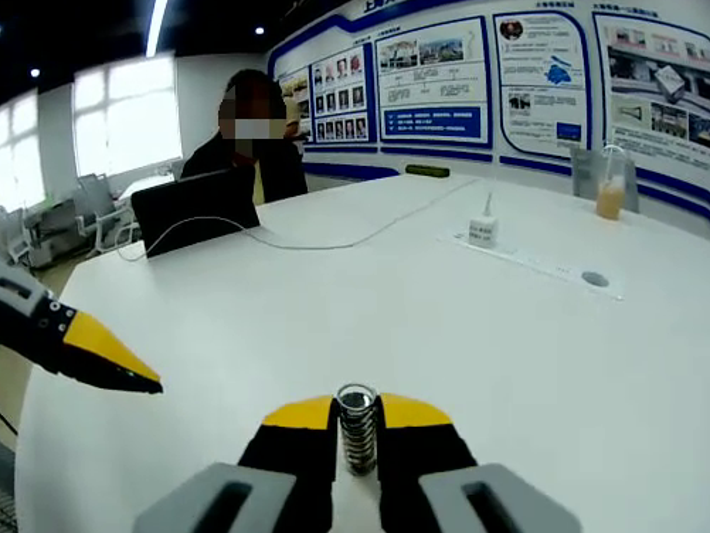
<question>Quick one: the laptop at pixel (x=199, y=211) or the small upright metal spring at pixel (x=356, y=433), which is farther out from the camera?</question>
<answer>the laptop</answer>
<question>Quick one: the surface at (x=129, y=177) or the surface at (x=451, y=301), which is farther out from the camera?</question>
<answer>the surface at (x=129, y=177)</answer>
<question>Quick one: the surface at (x=400, y=95) or the surface at (x=308, y=159), which is farther out from the camera?</question>
<answer>the surface at (x=308, y=159)</answer>
<question>Quick one: the surface at (x=393, y=352) or the surface at (x=109, y=209), which is farther out from the camera?</question>
<answer>the surface at (x=109, y=209)</answer>
<question>Is the surface at (x=336, y=264) less than 90 cm away from where the picture was taken?</question>
<answer>Yes.</answer>
<question>What's the 3D distance the surface at (x=336, y=264) to the small upright metal spring at pixel (x=356, y=433)? Round it.</question>
<answer>The distance is about 27 cm.</answer>
<question>How far apart are the laptop at pixel (x=199, y=211) and the surface at (x=393, y=352) in real space, point to point? Round it.</question>
<answer>That's roughly 43 cm.</answer>
